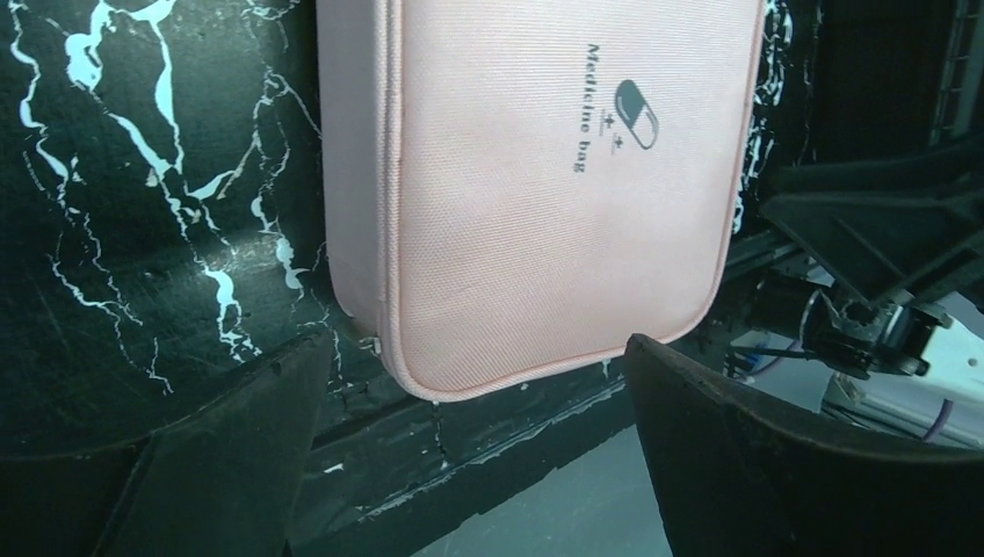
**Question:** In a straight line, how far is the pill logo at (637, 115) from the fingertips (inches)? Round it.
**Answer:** 6

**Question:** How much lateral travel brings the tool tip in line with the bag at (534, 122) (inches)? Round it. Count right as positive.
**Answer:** 1

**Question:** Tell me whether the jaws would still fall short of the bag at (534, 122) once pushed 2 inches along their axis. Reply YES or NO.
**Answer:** YES

